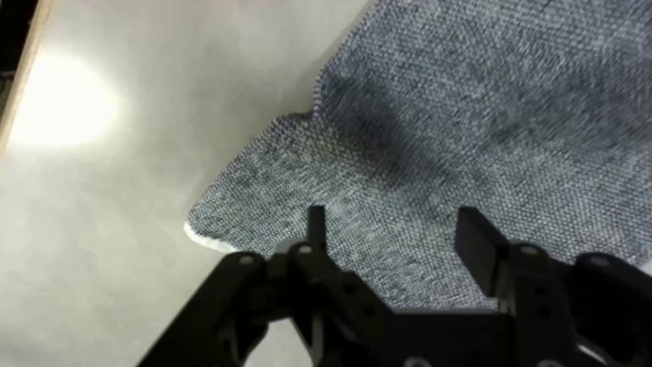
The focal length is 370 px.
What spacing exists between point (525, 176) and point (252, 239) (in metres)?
0.183

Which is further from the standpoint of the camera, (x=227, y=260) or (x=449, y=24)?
(x=449, y=24)

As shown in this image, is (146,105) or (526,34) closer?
(526,34)

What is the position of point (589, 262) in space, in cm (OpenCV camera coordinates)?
(8.0, 2.4, 11.5)

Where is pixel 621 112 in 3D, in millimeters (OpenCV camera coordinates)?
(160, -39, 204)

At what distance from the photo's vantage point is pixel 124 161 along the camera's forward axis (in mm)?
287

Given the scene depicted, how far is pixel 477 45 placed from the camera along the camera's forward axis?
0.621 ft

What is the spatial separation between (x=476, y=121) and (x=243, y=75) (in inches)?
5.86

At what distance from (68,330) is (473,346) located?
1.424ft

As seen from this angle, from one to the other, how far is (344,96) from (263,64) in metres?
0.061

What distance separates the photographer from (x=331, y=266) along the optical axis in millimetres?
111

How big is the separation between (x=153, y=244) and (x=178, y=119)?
0.392 ft

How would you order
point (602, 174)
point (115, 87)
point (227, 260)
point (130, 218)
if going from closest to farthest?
point (227, 260) < point (602, 174) < point (115, 87) < point (130, 218)

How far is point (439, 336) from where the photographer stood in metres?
0.088

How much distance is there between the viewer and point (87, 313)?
0.367m

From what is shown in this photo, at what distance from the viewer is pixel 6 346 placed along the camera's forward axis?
399 millimetres

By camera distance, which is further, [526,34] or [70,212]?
[70,212]

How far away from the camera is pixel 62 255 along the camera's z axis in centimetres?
33.6

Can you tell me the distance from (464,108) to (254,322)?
0.506 ft

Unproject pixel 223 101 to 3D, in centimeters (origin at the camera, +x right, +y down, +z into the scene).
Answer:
(-7.2, -5.8, 25.8)

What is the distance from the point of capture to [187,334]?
8.6 cm

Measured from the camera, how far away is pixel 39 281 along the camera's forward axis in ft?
1.157

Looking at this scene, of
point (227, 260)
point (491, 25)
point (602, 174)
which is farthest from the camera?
point (602, 174)
